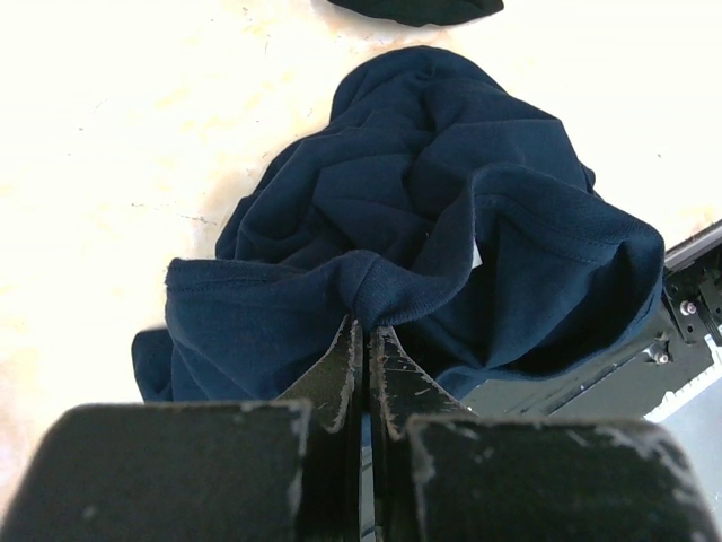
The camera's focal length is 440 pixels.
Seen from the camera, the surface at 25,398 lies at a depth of 10.7 inches.
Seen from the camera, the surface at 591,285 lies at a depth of 7.9 inches.
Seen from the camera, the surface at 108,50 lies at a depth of 11.5 inches.
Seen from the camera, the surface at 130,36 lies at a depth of 11.7 inches.
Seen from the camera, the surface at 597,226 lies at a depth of 7.3 inches.
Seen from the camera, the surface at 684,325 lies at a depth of 16.0 inches.
